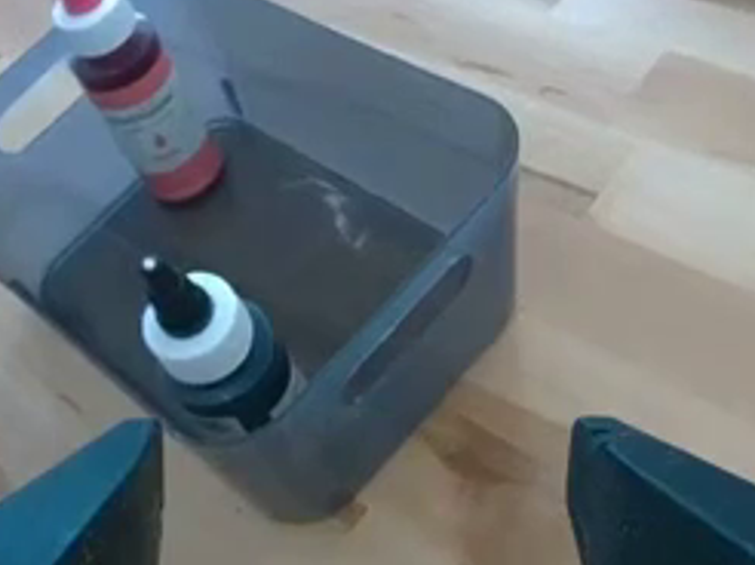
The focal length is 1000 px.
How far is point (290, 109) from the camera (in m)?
0.424
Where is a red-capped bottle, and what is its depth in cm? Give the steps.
Location: (124, 66)
Edge pixels: (89, 92), (162, 47)
Size in pixels = √((162 - 89)² + (92 - 47)²) = 86 px
True size ≈ 3.2 cm
Distance = focal length × true size / size in pixels = 1000 × 3.2 / 86 = 37.2 cm
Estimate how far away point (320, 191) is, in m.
0.409
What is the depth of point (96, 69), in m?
0.365
